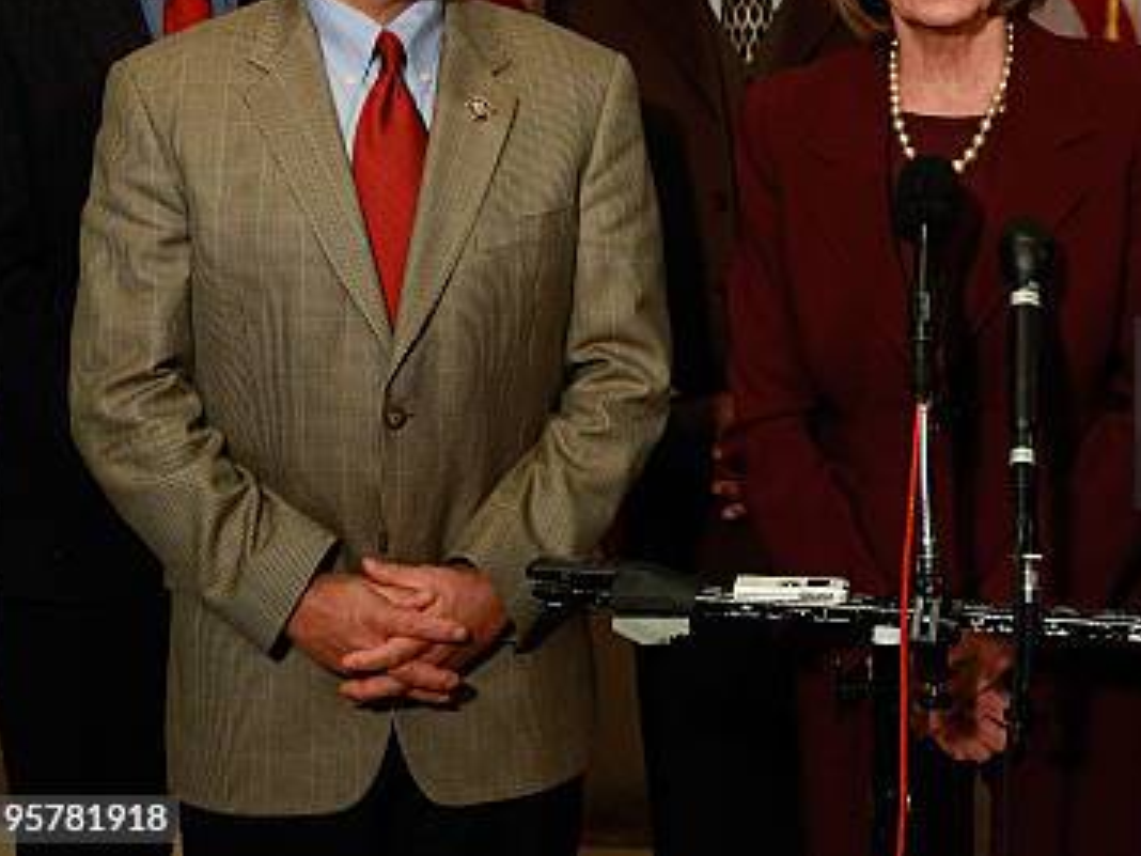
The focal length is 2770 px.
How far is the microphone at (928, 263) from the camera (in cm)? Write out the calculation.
Edges: (926, 156), (926, 404)
True size parallel to the image plane ≈ 22.2 cm
Apparent size = 404 − 156 = 248 px
Distance = focal length × true size / apparent size = 2770 × 22.2 / 248 = 248.0 cm
